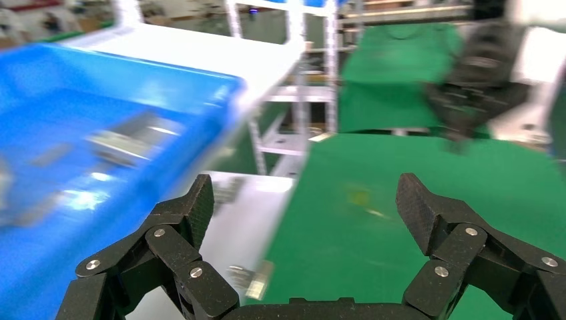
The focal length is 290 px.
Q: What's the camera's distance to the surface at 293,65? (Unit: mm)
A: Roughly 616 mm.
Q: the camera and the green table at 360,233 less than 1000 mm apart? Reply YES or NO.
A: YES.
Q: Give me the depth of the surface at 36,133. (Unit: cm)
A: Roughly 37.1 cm.
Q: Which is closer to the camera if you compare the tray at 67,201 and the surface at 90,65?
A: The tray at 67,201.
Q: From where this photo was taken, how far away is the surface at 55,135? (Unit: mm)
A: Roughly 368 mm.
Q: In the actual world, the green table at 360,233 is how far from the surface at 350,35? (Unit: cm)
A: Roughly 264.3 cm.
